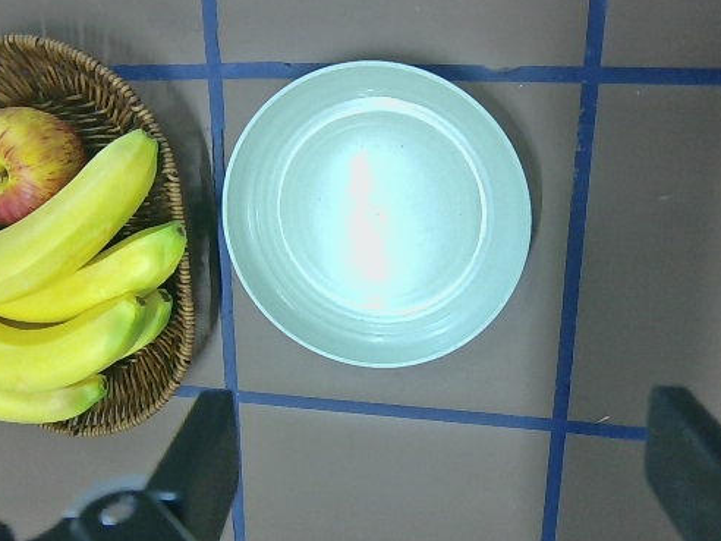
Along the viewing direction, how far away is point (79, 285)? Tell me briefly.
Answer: Measured from the camera, point (79, 285) is 43.8 cm away.
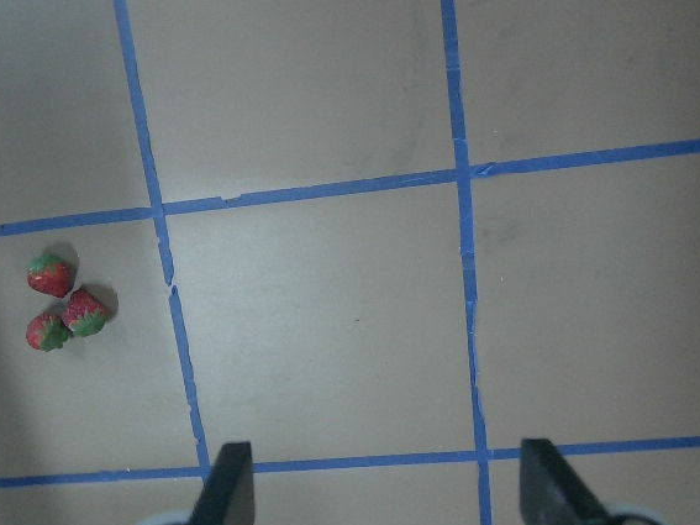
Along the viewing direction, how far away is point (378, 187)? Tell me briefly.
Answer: Measured from the camera, point (378, 187) is 44.3 cm away.
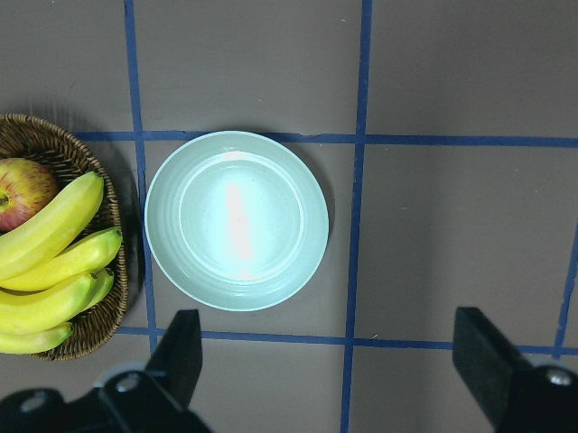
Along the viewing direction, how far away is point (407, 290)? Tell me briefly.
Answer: Measured from the camera, point (407, 290) is 48.0 cm away.
